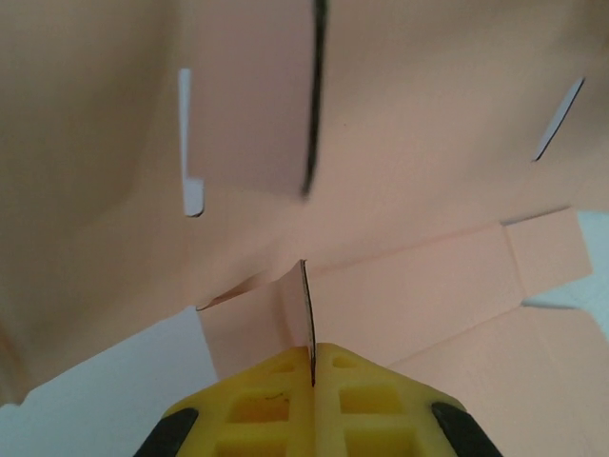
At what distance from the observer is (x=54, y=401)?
155mm

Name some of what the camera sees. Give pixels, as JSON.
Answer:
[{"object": "sheet", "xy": [429, 115]}]

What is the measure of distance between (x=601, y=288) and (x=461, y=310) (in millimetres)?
81

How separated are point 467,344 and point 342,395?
5.40 inches

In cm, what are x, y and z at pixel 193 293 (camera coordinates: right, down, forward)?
(-5.1, 3.1, 17.6)

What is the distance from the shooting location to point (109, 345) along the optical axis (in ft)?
0.54

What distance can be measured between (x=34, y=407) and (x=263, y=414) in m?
0.14

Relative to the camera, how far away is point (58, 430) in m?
0.15

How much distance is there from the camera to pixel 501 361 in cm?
18.1

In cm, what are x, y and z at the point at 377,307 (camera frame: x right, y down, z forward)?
(3.6, 3.8, 18.0)

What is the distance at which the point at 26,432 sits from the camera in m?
0.15

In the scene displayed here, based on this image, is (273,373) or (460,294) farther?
(460,294)

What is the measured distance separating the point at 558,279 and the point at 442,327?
0.236ft

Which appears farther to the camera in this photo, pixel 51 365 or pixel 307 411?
pixel 51 365

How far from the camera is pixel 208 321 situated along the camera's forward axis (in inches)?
6.75

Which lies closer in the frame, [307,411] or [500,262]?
[307,411]

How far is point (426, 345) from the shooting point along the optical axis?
0.18 metres

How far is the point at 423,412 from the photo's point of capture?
0.199ft
